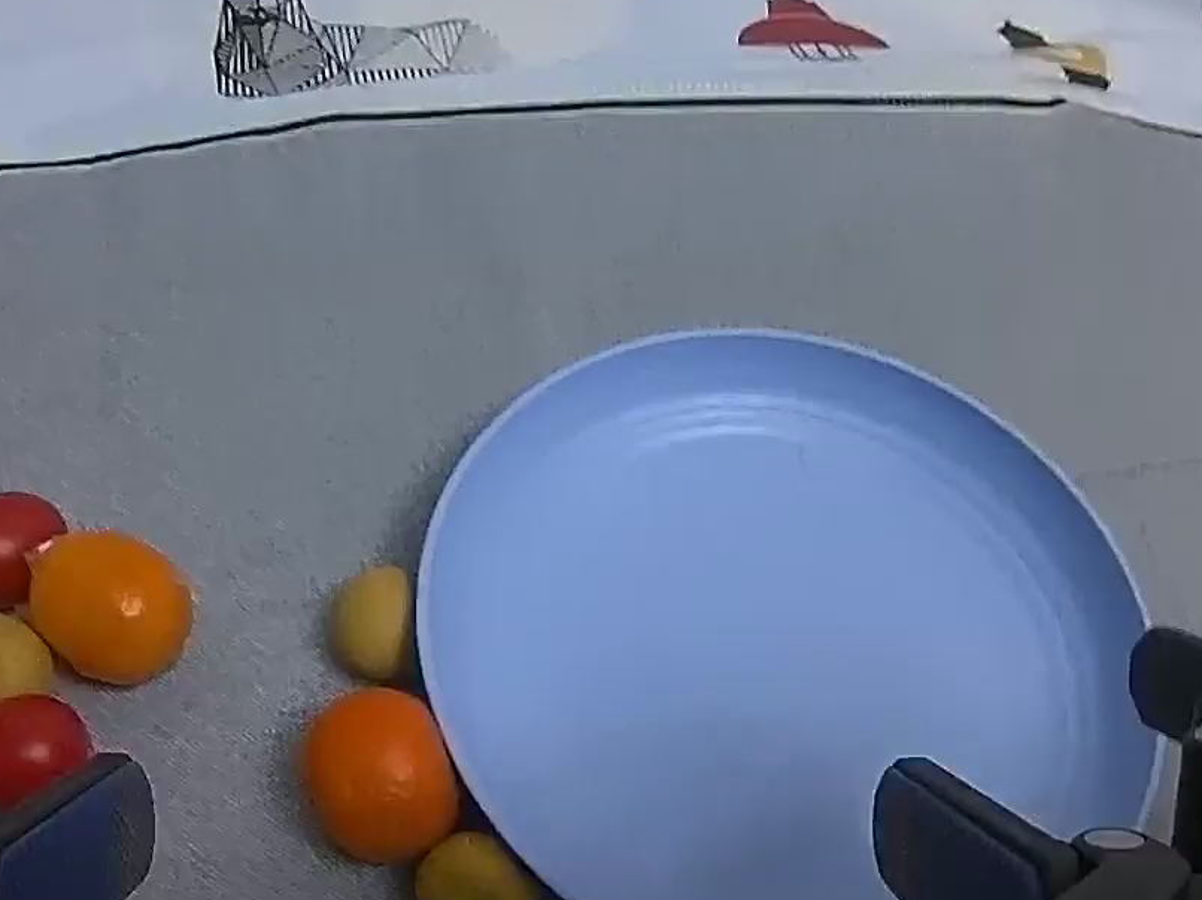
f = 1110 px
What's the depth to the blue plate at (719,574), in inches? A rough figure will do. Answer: The depth is 12 inches.
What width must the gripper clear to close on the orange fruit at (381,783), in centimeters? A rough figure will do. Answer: Approximately 3 centimeters.
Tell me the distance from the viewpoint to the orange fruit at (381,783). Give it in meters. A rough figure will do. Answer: That's 0.23 meters.
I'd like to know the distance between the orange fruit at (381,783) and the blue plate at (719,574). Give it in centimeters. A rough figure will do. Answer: Best guess: 12 centimeters.
